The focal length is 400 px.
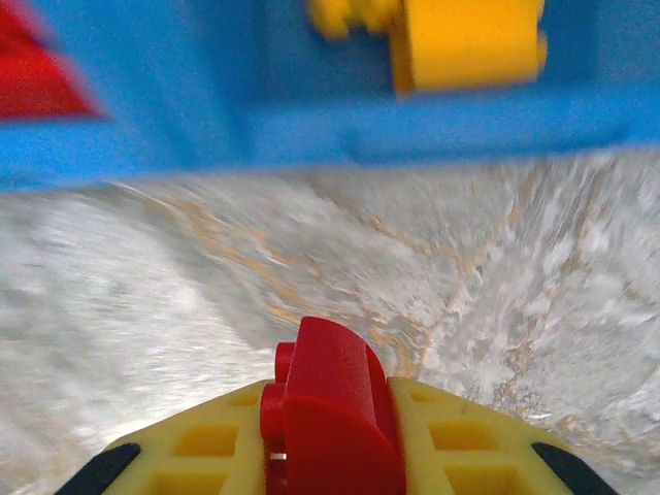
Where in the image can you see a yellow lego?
[469,41]

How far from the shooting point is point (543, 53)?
0.122 m

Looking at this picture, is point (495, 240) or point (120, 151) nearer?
point (120, 151)

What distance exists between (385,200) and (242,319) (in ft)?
0.250

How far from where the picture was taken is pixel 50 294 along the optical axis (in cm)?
16.5

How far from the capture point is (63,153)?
0.339 feet

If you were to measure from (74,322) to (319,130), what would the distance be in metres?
0.137

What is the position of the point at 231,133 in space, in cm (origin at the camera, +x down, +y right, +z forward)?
(-2.7, -2.4, 9.5)

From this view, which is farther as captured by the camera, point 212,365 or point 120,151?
point 212,365

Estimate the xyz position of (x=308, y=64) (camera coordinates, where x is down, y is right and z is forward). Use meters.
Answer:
(-0.069, -0.008, 0.151)

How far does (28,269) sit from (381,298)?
0.146 metres

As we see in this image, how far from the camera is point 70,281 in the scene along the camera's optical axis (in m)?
0.165

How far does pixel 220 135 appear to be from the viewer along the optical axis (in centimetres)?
9.3

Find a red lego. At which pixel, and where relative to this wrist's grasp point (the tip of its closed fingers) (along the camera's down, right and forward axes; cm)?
(332, 413), offset (-0.9, -0.1, -2.9)

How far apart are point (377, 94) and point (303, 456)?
0.128 metres

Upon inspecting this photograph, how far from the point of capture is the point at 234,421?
0.235ft

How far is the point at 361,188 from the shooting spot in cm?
16.0

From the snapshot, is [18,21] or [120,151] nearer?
[120,151]

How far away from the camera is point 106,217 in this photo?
16.1cm
